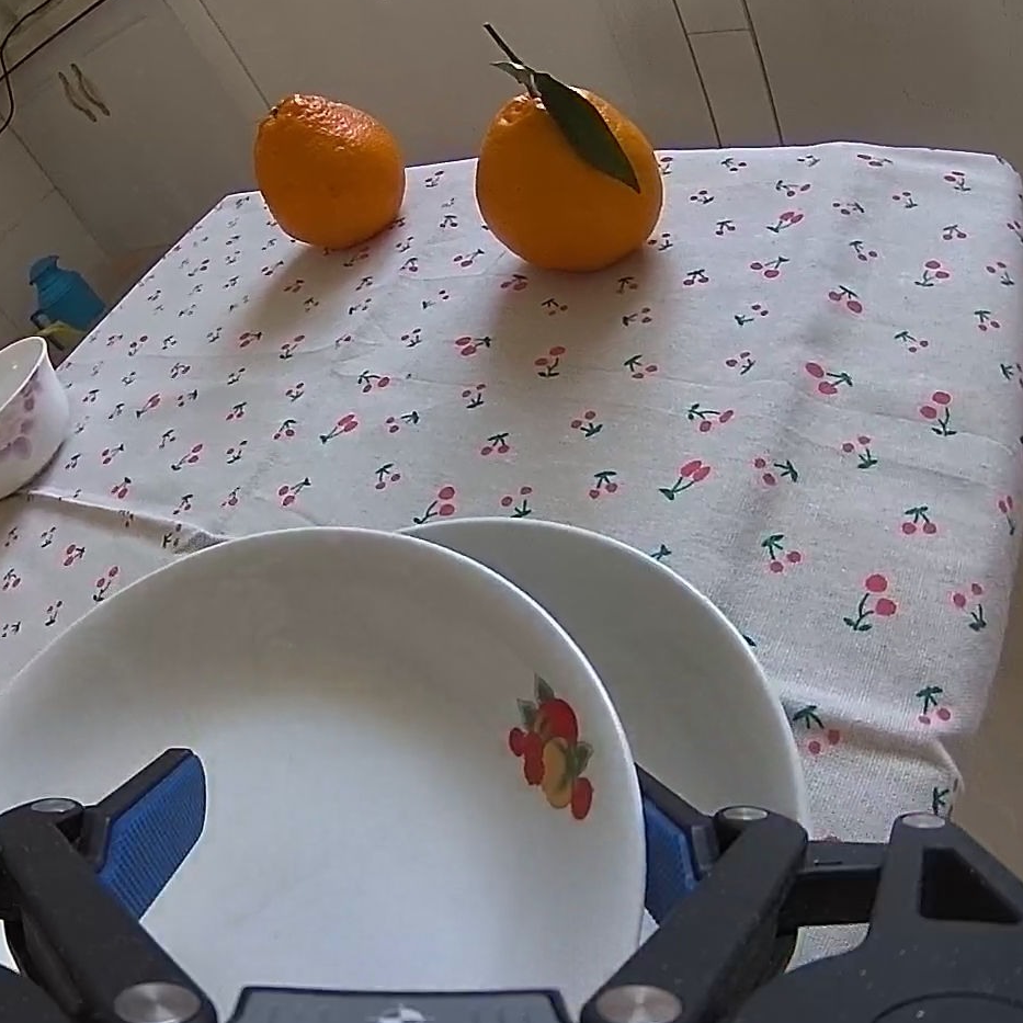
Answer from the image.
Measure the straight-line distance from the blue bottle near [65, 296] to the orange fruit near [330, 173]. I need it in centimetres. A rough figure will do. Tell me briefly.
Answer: Approximately 151 cm.
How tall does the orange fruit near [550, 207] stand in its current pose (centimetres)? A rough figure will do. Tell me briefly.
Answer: I'd say 7 cm.
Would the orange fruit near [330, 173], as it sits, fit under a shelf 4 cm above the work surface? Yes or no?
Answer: No.
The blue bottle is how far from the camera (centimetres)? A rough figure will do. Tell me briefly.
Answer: The camera is 166 cm from the blue bottle.
